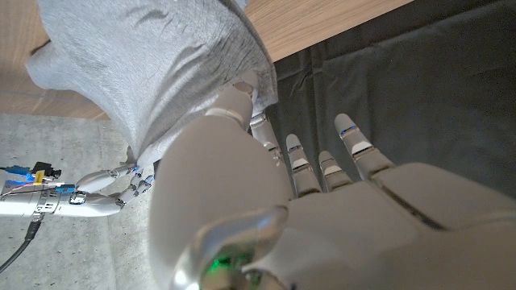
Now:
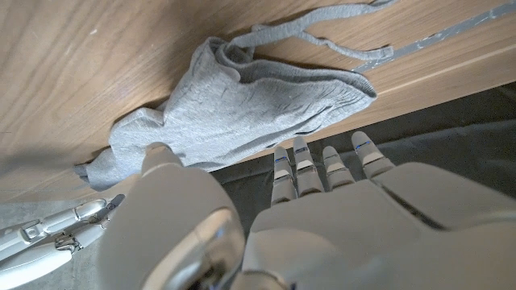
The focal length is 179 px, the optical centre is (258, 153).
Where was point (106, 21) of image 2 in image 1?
out of view
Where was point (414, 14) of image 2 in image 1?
out of view
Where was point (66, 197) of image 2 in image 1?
[87, 112]
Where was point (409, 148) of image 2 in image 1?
[435, 37]
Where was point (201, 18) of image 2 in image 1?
out of view
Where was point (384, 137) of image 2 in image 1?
[405, 26]
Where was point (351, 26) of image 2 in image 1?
out of view
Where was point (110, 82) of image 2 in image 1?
out of view
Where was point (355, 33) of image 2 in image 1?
out of view
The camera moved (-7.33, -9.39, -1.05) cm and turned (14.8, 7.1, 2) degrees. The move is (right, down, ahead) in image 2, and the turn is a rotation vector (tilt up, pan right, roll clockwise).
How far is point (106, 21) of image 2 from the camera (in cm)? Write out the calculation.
Match in image 1: out of view, so can't triangulate
Estimated depth ≈ 12.0 cm
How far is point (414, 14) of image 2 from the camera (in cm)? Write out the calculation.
Match in image 1: out of view, so can't triangulate
Estimated depth ≈ 16.1 cm
